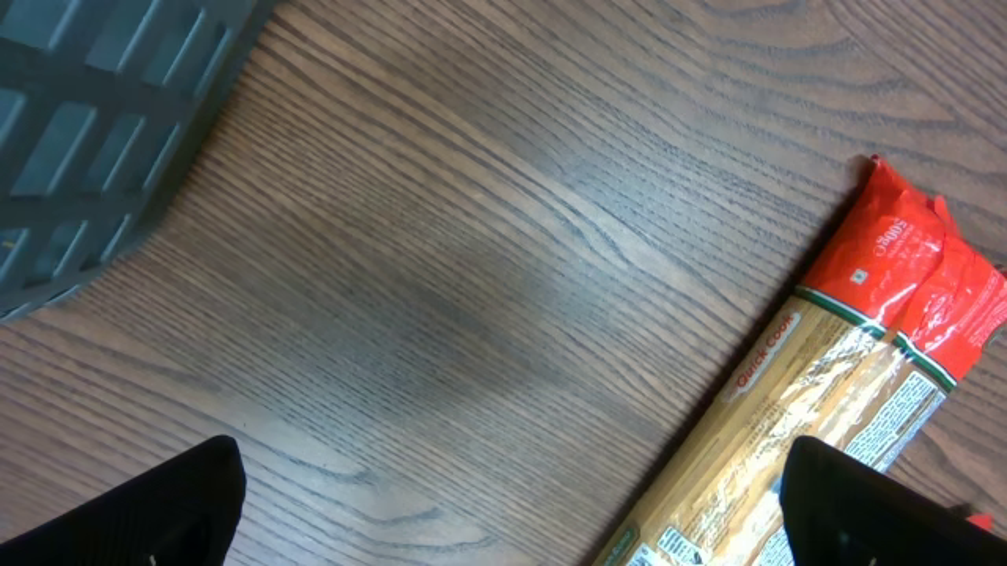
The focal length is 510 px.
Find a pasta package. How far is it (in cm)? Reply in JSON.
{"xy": [889, 316], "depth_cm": 21.7}
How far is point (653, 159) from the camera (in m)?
0.229
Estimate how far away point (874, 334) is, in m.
0.217
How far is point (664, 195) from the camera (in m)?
0.232
